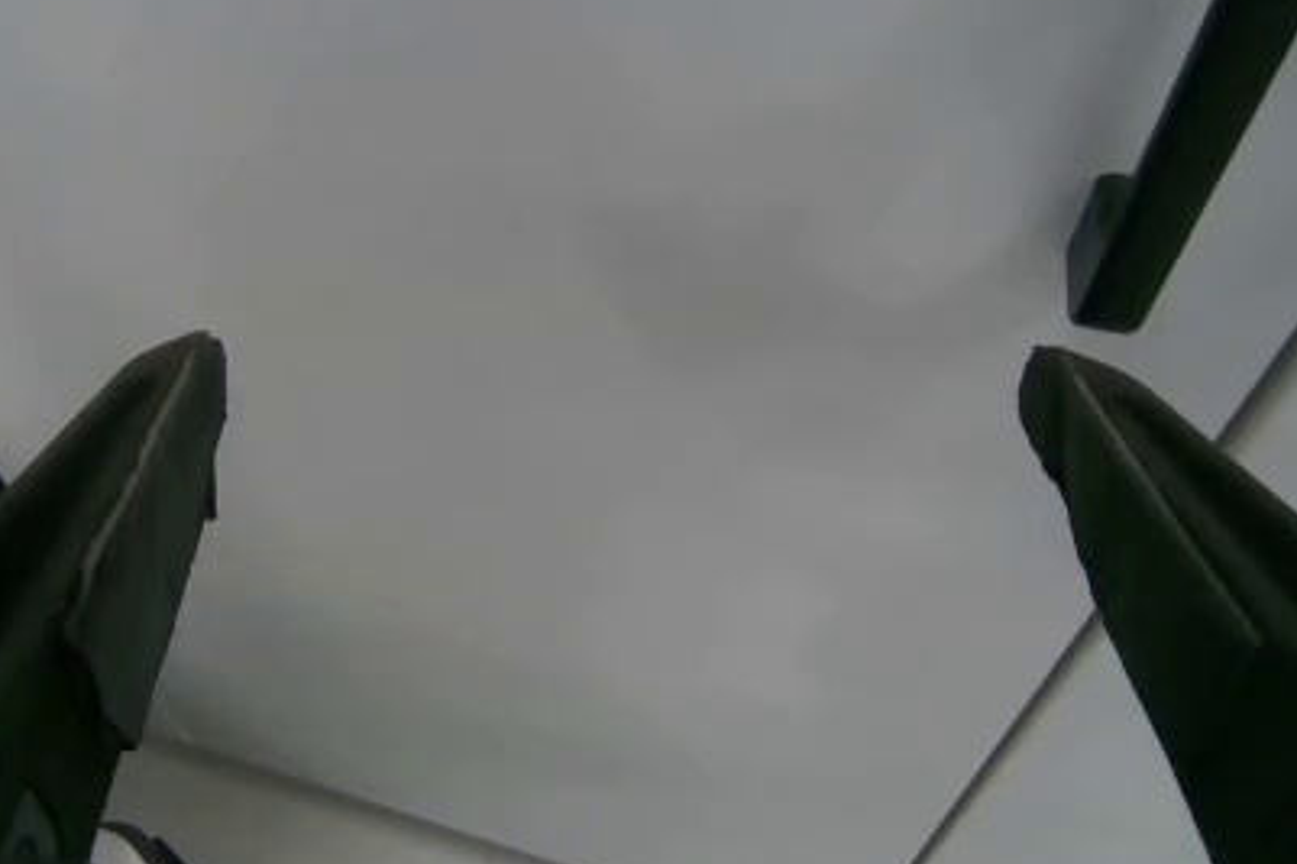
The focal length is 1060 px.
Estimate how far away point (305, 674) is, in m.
0.510
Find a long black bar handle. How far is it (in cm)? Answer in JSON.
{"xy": [1143, 211], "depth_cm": 16.9}
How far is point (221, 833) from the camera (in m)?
0.642
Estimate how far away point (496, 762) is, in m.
0.504
